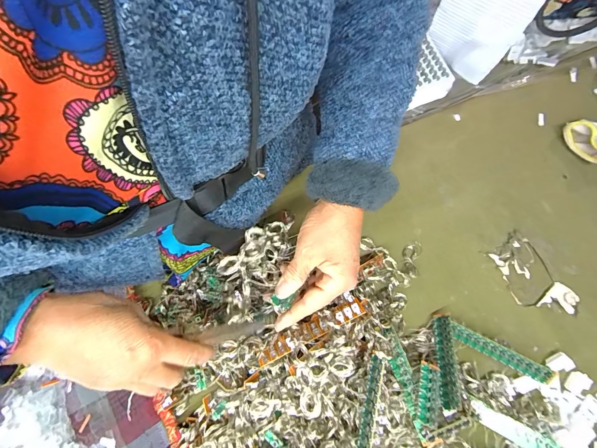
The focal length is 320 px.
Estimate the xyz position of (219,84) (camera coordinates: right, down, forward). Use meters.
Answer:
(-0.041, -0.072, 0.166)

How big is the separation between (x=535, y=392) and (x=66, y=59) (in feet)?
1.804

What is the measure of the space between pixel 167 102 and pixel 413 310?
0.407 metres

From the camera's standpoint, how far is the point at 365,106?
0.278 metres

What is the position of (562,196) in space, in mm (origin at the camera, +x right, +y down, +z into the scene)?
(385, -40, 473)

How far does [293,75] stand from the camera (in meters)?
0.194

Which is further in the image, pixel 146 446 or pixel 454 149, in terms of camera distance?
pixel 454 149

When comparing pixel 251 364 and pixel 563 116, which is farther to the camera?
pixel 563 116

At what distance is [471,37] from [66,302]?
0.637 m

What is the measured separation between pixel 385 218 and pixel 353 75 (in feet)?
0.773

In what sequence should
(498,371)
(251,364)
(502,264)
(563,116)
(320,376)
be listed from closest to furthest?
(320,376)
(251,364)
(498,371)
(502,264)
(563,116)

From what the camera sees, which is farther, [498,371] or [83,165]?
[498,371]

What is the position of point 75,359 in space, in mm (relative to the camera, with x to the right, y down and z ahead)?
(-171, 103, 248)

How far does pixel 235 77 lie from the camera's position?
17.4 cm

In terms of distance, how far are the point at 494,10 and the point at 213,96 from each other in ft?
1.661

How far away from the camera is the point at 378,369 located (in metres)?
0.315

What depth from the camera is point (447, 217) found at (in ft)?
1.545

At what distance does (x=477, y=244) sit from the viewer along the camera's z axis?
0.458 meters

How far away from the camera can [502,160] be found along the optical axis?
0.500m

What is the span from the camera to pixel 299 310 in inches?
11.73

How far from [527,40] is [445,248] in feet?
1.404

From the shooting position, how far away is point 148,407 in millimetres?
375

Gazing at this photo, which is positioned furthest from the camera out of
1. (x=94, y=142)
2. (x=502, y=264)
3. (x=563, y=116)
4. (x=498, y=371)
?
(x=563, y=116)
